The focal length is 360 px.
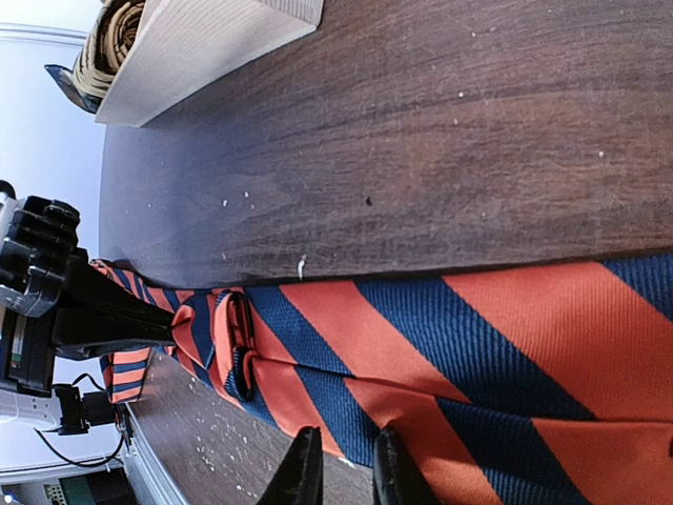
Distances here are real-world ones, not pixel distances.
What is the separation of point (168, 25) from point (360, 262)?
0.117m

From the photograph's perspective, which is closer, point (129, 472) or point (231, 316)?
point (231, 316)

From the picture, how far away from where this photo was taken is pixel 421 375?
0.084 m

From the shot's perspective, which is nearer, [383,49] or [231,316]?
[383,49]

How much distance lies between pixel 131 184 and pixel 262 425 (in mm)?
320

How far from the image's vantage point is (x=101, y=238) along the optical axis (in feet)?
1.942

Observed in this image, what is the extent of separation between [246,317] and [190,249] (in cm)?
8.7

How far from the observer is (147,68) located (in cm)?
15.6

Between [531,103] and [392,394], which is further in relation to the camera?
[392,394]

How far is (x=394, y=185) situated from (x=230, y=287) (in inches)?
3.63

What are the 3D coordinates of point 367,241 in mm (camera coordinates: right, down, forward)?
(7, -2, 101)

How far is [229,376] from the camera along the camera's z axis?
0.133 meters

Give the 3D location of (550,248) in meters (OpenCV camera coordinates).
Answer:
(0.043, 0.000, 0.064)

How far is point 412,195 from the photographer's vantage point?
0.089 m

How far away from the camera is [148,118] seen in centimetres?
28.6

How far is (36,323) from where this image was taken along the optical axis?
125 mm

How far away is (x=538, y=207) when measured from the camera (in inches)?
2.61
